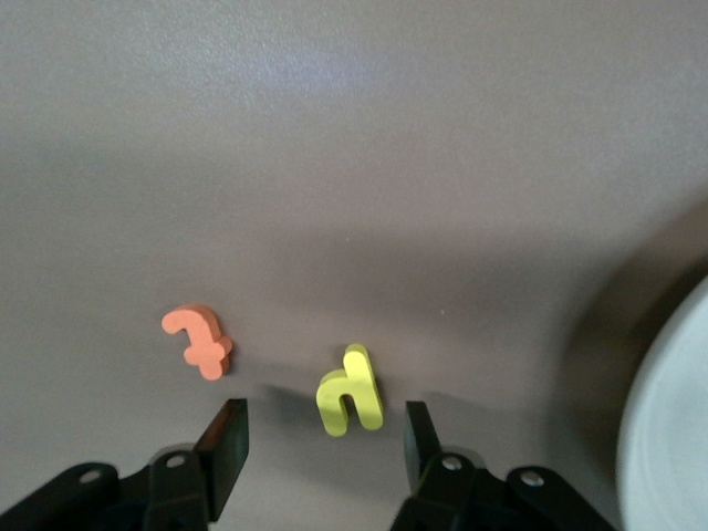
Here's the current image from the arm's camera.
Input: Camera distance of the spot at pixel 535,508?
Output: The spot at pixel 535,508 sits about 95 mm away.
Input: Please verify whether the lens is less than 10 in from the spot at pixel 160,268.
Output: Yes.
